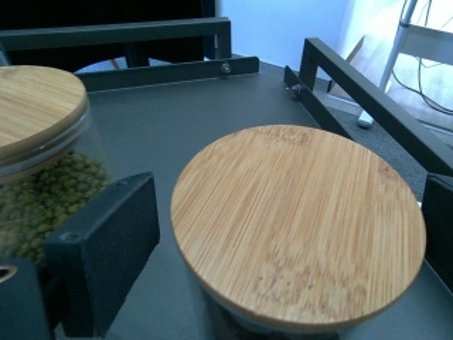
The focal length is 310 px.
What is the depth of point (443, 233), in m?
0.085
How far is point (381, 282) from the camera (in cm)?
6.6
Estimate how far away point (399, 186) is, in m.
0.089
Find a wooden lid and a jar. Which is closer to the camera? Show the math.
Wooden lid: at (299, 225), depth ≈ 7.6 cm
Jar: at (34, 165), depth ≈ 10.7 cm
Depths: 7.6 < 10.7
Closer: wooden lid
